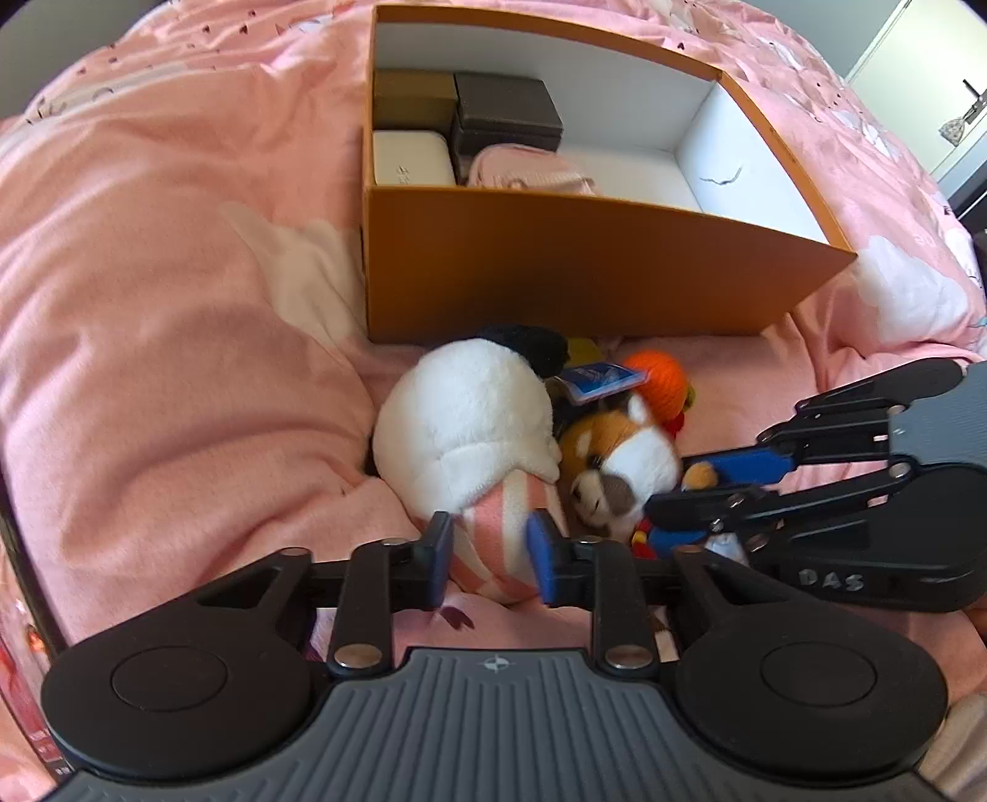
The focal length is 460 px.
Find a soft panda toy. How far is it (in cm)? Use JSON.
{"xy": [464, 441], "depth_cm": 16.9}
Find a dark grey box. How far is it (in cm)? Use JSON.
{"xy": [498, 110], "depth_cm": 26.8}
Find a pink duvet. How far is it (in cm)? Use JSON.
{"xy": [193, 385], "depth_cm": 13.3}
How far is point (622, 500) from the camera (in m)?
0.187
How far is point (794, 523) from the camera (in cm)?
11.9
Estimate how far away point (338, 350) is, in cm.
21.4
